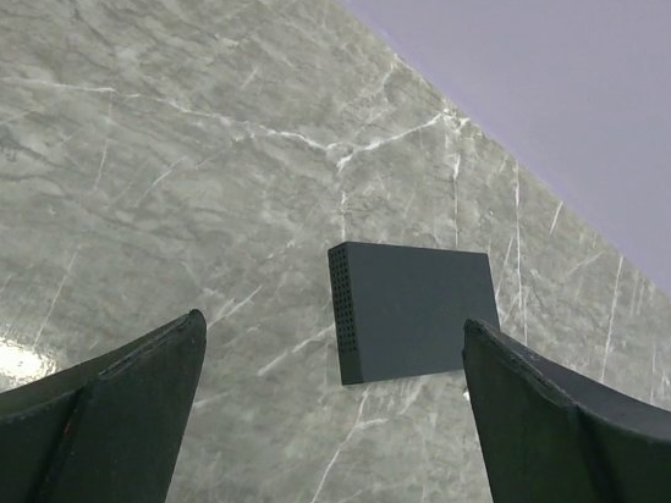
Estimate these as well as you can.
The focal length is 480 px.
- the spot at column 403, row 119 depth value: 454 mm
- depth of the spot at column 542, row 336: 490 mm
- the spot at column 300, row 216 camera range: 353 mm
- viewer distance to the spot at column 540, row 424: 88 mm
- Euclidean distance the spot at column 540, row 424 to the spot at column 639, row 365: 638 mm
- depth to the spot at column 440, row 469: 365 mm
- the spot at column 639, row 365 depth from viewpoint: 602 mm
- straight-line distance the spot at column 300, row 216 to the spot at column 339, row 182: 52 mm
